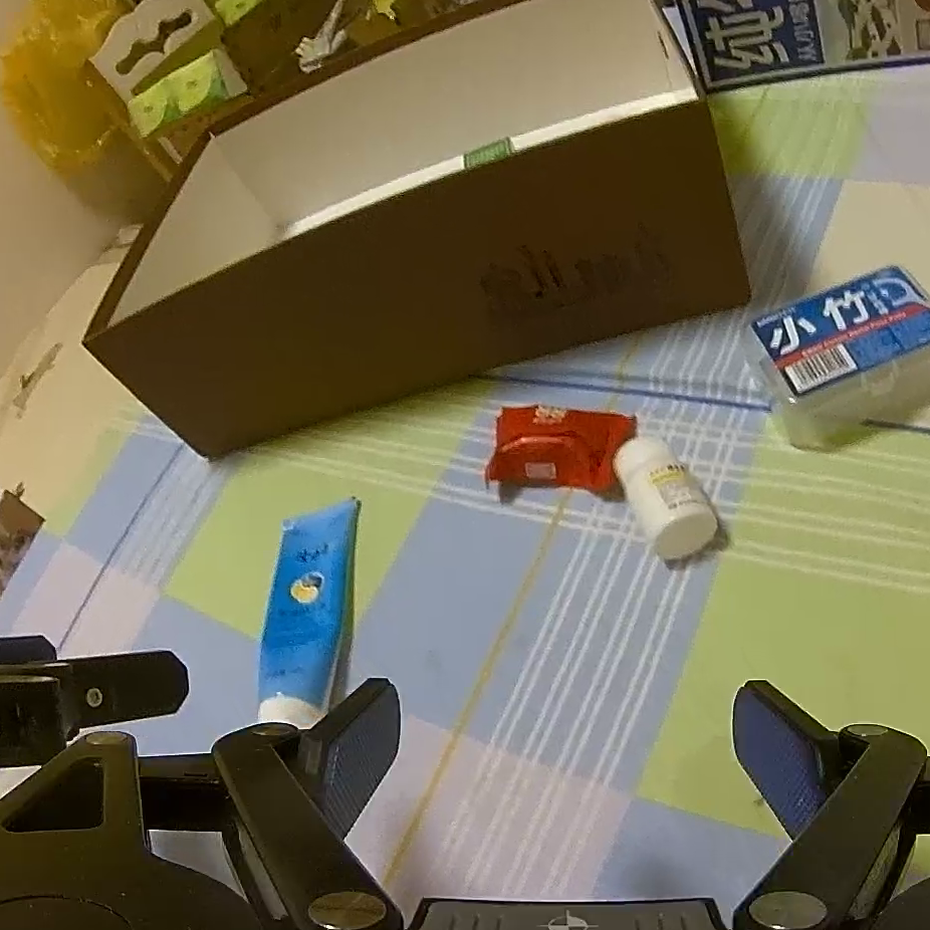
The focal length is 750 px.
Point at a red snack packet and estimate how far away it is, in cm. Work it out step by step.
Position in the image: (543, 447)
Opposite edges: (557, 485), (564, 408)
Apparent size = sqrt((564 - 557)^2 + (485 - 408)^2) = 77 px
Physical size ≈ 3.5 cm
Depth = focal length * physical size / apparent size = 750 * 3.5 / 77 = 34.1 cm
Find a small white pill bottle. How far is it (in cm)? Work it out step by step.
Position in the image: (677, 519)
Opposite edges: (630, 440), (695, 551)
Apparent size = sqrt((695 - 630)^2 + (551 - 440)^2) = 129 px
Physical size ≈ 5.3 cm
Depth = focal length * physical size / apparent size = 750 * 5.3 / 129 = 30.8 cm
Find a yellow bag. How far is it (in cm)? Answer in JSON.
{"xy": [57, 111], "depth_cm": 118.4}
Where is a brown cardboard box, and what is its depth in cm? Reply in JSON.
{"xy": [498, 184], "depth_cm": 29.5}
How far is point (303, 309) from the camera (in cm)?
34.5
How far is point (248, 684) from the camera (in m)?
0.335
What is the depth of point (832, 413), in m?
0.293
